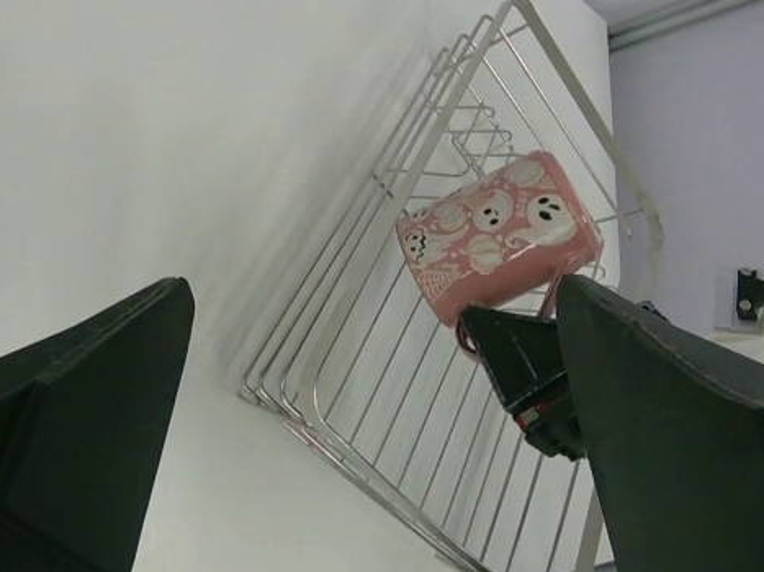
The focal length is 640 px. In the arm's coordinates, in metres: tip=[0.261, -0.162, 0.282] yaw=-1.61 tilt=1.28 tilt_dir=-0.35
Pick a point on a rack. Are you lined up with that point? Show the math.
Rack: at (360, 371)
Where the gripper would land if lowered vertically: (18, 347)
Offset right in the picture ≈ 0.244 m
Offset up in the picture ≈ -0.006 m
Picture right, in the arm's axes = (cos(yaw), sin(yaw)) = (cos(-1.61), sin(-1.61)) = (-0.039, -0.999)
Picture up, in the arm's axes = (-sin(yaw), cos(yaw)) = (0.999, -0.039)
Move = offset right × picture right + offset up × picture up = 0.244 × (-0.039, -0.999) + (-0.006) × (0.999, -0.039) = (-0.016, -0.244) m
Goal = tip + move = (0.261, -0.162) + (-0.016, -0.244) = (0.245, -0.406) m
Length of the move = √((-0.016)² + (-0.244)²) = 0.245 m
Lined up (within 0.02 m)? 0.245 ≥ 0.02, so no
